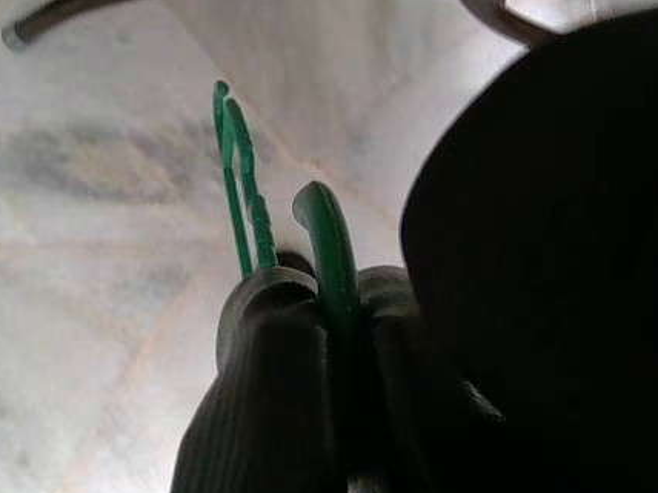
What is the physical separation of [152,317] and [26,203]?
0.17 meters

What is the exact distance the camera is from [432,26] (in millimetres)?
657

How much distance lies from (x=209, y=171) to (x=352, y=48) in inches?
7.65

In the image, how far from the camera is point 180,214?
2.035ft

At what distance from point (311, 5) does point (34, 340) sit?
0.44 metres

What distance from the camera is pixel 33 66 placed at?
1.982 feet

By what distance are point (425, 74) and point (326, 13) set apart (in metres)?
0.12

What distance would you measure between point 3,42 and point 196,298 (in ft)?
1.05

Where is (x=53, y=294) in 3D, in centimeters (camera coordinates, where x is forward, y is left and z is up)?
(60.6, 27.6, -4.8)

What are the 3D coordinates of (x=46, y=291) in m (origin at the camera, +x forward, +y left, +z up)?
(0.605, 0.282, -0.044)

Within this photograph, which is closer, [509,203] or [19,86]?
[509,203]

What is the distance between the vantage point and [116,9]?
0.61 meters

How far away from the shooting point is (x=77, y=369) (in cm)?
60.9

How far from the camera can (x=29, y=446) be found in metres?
0.60

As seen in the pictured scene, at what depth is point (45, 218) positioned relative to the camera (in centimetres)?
60.5

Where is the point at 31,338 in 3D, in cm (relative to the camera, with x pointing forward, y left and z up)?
(60.4, 29.8, -9.2)

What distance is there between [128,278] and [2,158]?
17.3cm

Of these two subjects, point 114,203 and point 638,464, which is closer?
point 638,464

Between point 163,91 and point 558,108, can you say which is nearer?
point 558,108

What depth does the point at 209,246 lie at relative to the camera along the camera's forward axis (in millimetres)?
623

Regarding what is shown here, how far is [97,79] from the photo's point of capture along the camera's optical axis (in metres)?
0.61
